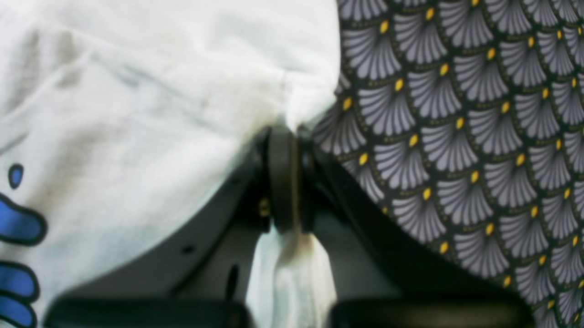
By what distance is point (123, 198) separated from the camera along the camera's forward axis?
10.1 cm

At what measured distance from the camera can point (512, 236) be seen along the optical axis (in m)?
0.130

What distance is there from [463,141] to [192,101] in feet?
0.424

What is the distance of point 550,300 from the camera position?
133mm

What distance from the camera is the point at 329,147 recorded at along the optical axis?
116mm

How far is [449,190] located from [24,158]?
18.7 centimetres

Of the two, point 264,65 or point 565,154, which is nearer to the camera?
point 264,65

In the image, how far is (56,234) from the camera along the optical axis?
10.4 cm

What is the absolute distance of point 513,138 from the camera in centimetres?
12.8

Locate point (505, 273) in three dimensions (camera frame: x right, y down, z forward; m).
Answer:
(0.113, 0.057, 0.130)

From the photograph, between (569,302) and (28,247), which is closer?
(28,247)

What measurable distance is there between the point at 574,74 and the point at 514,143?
5.1cm

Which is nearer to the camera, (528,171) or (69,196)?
(69,196)

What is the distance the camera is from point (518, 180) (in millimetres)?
129

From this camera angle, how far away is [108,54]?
9.7cm

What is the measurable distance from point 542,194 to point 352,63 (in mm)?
123

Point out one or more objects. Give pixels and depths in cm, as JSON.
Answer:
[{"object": "white printed cotton T-shirt", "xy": [150, 91], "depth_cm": 10.0}]

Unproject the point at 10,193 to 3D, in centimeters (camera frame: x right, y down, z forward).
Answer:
(-11.7, 1.2, 10.1)
